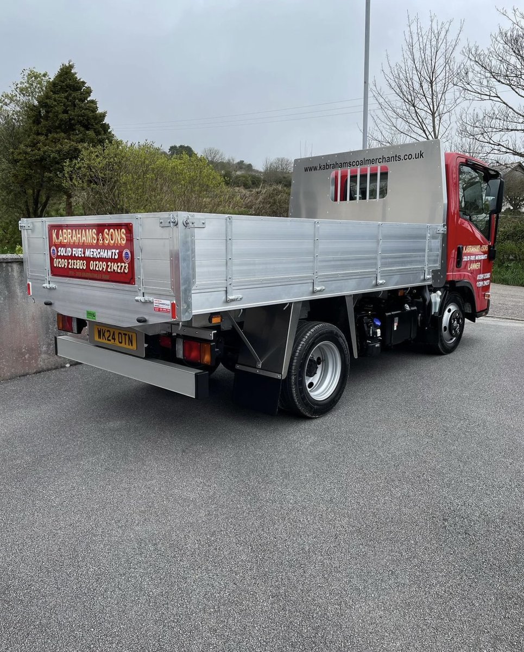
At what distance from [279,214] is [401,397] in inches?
606

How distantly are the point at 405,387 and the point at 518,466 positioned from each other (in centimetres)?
198

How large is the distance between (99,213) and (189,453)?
459 inches

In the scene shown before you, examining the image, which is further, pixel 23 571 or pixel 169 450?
pixel 169 450

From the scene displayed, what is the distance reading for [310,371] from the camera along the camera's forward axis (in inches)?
184

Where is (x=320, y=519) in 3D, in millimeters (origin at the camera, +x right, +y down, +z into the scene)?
(351, 1167, 3070)

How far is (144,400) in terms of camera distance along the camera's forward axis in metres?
5.18

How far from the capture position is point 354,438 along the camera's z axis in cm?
427

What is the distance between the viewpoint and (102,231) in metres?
3.67

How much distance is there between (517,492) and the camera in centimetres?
341

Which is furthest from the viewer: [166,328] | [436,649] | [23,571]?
[166,328]

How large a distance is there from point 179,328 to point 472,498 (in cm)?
233

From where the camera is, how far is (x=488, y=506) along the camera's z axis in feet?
10.6

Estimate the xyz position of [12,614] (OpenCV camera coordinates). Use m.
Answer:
(-1.12, 1.30, 2.28)

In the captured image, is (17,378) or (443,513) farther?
(17,378)

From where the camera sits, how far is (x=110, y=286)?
369 cm

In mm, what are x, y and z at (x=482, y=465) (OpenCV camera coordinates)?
(1645, 1043, 3787)

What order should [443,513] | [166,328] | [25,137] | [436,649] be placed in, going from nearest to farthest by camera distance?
[436,649]
[443,513]
[166,328]
[25,137]

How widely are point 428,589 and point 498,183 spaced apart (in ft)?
20.1

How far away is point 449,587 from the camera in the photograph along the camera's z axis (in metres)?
2.47

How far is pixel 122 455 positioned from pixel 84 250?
5.24 feet

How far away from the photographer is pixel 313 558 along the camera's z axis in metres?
2.69
